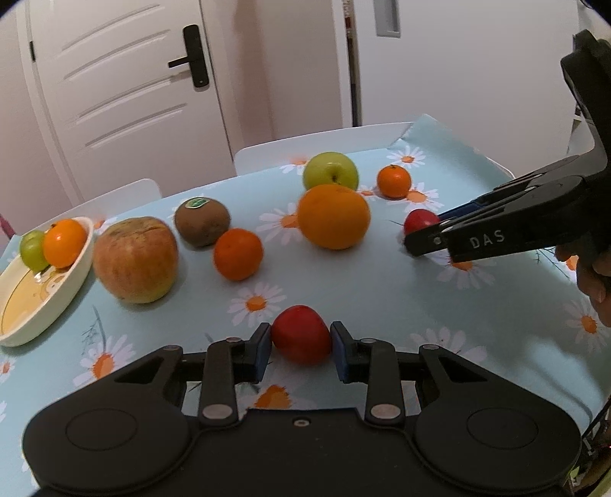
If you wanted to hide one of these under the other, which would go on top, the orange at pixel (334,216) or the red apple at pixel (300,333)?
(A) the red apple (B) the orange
(B)
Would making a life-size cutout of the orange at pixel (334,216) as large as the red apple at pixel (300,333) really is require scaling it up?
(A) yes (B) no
(B)
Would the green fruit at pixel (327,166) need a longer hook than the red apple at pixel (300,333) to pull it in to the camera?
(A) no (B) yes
(B)
